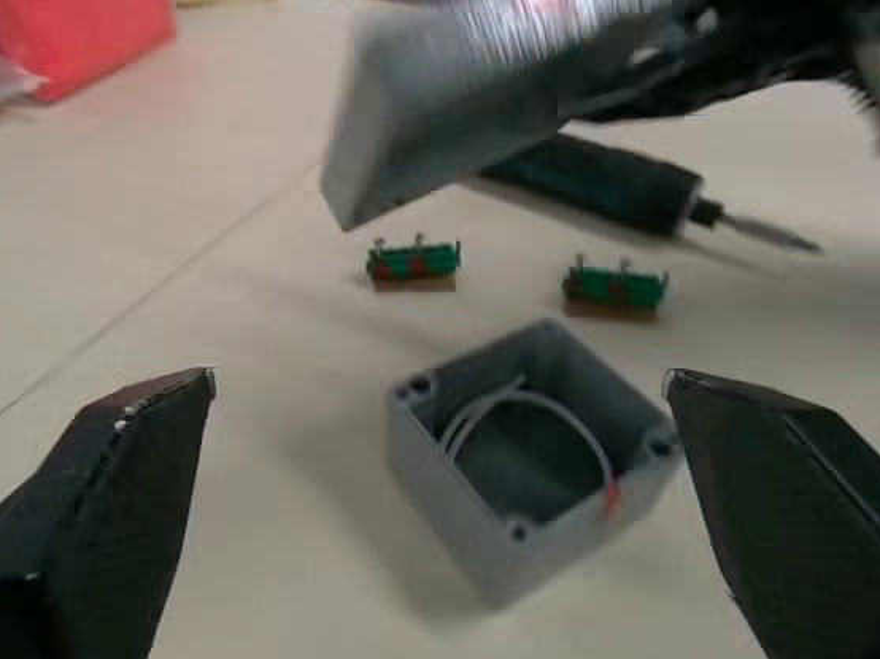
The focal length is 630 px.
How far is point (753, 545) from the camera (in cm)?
7.7
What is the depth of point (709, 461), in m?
0.089
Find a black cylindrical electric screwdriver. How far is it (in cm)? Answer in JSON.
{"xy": [636, 191], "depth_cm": 33.1}
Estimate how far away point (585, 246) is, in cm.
35.0
